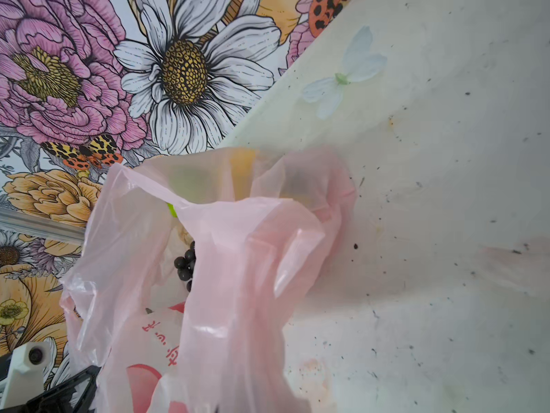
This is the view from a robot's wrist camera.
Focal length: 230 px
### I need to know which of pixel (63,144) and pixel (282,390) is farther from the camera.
pixel (63,144)

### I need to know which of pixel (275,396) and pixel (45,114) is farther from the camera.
pixel (45,114)

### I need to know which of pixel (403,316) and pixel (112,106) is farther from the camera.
pixel (112,106)

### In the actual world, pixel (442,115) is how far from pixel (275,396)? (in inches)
9.6

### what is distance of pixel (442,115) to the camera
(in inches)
8.6

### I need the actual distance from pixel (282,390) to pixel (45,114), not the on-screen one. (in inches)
23.0

